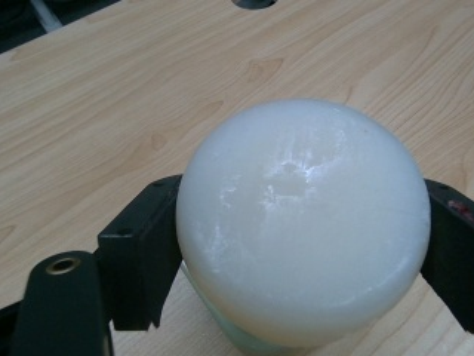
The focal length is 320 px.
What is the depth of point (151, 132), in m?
0.238
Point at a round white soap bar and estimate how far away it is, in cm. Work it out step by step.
Pixel: (304, 202)
Endpoints: (253, 106), (353, 330)
Span in the image = sqrt((353 - 253)^2 + (330 - 106)^2) = 245 px
True span: about 5.3 cm
Depth = focal length * true span / span in the image = 320 * 5.3 / 245 = 6.9 cm
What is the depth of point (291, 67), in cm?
26.9
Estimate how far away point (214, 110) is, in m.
0.248
